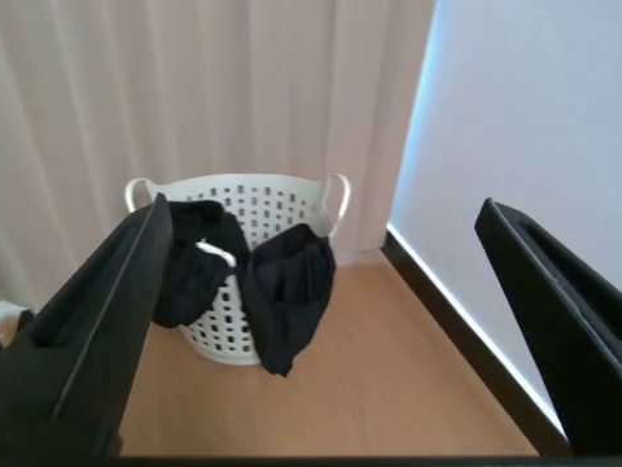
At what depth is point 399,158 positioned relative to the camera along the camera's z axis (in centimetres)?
113.6

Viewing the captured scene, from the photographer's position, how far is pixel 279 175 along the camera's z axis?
3.462 ft

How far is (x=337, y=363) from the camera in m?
1.023

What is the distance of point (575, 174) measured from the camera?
725 millimetres

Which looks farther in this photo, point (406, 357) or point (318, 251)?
point (406, 357)

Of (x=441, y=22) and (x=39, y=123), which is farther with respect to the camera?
(x=441, y=22)

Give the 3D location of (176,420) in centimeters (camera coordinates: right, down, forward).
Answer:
(-28.0, 39.1, 86.8)

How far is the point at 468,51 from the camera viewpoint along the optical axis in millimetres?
900

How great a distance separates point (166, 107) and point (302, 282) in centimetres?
46.3

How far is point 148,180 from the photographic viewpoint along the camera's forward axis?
34.93 inches

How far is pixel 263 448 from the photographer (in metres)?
0.833

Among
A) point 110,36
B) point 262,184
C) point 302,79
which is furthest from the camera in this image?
point 262,184

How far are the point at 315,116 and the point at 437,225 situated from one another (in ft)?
1.361

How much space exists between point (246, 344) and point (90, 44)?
666 mm

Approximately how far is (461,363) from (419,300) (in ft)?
0.729

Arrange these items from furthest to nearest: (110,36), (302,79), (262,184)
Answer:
(262,184), (302,79), (110,36)

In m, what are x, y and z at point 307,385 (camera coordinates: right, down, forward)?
(-0.007, 0.348, 0.965)

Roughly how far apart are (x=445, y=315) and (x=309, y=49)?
0.739m

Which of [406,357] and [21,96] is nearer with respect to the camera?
[21,96]

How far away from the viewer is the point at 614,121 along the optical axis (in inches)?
25.65

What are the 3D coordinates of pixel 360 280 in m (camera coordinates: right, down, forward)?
(0.149, 0.141, 1.276)

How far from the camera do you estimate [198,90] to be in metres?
0.886

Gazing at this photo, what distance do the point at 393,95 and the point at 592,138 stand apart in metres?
0.465
